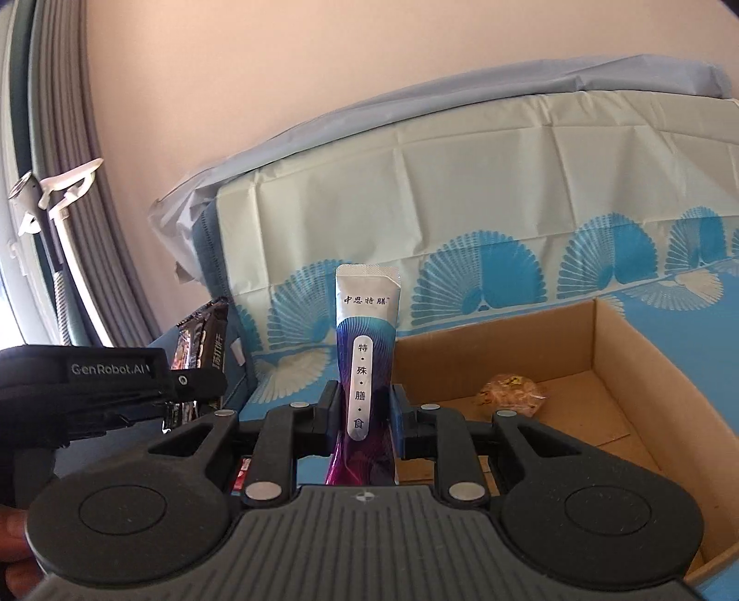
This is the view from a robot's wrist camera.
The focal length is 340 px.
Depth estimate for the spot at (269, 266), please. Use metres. Estimated at 0.673 metres.
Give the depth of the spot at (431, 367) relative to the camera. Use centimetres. About 42.0 centimetres from the camera.
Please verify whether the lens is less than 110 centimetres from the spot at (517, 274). yes
